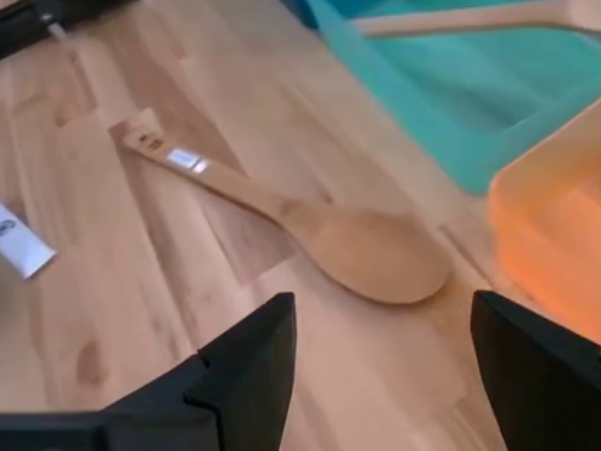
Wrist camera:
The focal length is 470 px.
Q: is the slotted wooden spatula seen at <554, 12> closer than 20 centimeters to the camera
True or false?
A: false
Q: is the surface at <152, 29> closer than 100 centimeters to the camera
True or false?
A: true
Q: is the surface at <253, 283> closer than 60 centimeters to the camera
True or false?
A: true
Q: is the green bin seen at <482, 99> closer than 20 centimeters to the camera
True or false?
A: false
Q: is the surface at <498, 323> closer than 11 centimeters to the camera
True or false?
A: true
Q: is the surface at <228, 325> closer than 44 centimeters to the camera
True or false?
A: true
